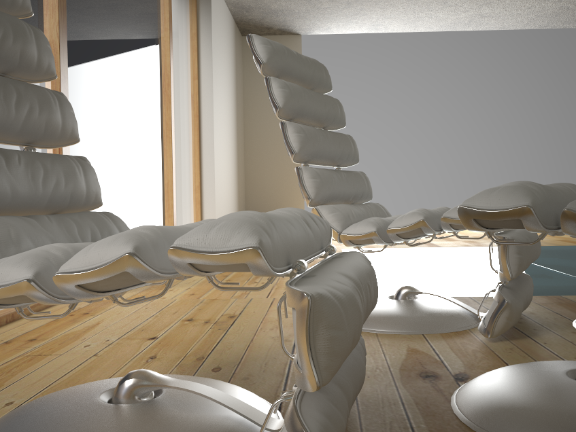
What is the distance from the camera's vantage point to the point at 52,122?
128 cm

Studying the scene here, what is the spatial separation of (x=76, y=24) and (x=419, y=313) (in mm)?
2033

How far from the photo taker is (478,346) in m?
1.64

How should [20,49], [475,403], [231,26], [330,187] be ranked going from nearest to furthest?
[475,403] → [20,49] → [330,187] → [231,26]

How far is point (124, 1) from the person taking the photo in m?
3.48

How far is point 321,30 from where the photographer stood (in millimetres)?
7291

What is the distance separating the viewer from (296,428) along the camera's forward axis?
2.48 ft

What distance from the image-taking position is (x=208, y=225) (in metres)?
0.79

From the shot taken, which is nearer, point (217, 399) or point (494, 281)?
point (217, 399)

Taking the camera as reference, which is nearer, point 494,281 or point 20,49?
point 20,49

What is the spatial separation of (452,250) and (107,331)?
315 cm

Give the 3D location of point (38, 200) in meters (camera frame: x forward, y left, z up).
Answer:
(1.16, 0.48, 0.03)

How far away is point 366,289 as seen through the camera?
101 centimetres

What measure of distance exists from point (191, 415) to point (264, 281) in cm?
203

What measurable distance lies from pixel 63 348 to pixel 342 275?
1.11 metres

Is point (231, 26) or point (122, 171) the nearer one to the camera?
point (122, 171)

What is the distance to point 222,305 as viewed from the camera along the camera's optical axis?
93.6 inches

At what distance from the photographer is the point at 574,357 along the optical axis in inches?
59.3

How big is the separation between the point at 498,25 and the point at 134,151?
5250 mm

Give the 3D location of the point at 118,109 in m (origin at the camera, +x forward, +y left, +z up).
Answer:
(3.35, 0.93, 0.59)

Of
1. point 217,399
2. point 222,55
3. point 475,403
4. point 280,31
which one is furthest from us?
point 280,31

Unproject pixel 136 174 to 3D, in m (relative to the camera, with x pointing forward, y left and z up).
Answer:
(3.65, 0.91, 0.25)

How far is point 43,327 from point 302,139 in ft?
3.48
